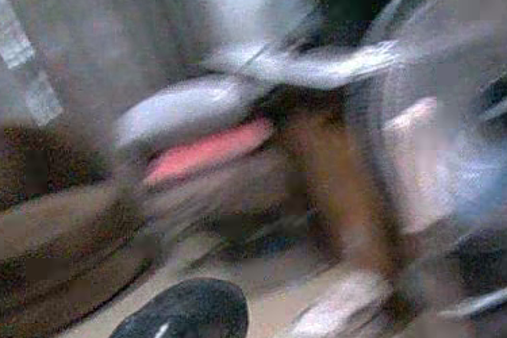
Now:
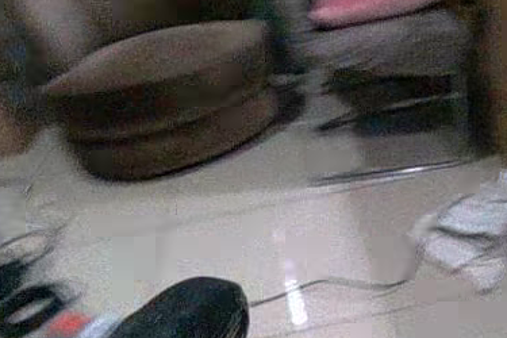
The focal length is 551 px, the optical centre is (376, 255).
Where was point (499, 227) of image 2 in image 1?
[338, 329]
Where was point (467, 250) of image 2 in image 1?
out of view
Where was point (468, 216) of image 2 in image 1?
[313, 324]
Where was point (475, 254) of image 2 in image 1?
out of view
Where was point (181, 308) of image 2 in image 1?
on the gripper
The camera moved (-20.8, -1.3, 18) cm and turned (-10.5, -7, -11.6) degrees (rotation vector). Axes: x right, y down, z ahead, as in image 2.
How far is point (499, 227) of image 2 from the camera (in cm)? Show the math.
Match in image 1: (338, 329)
Lens distortion: small
Without the rotation = (338, 329) rotated by (10.5, 7, 11.6) degrees = (401, 226)
Parallax in x = 401 - 499 = -98 px
Pixels from centre = 401 - 376 = 25 px
Depth = (focal length · move right - pixels from centre · move ahead) / parallax = (551 · (-20.8) - 25 · 18) / (-98) = (-11460.8 - 450) / (-98) = -11910.8 / (-98) = 121.5 cm
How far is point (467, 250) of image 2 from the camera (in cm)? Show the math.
Match in image 1: out of view, so can't triangulate
Depth by eye ≈ 127.5 cm
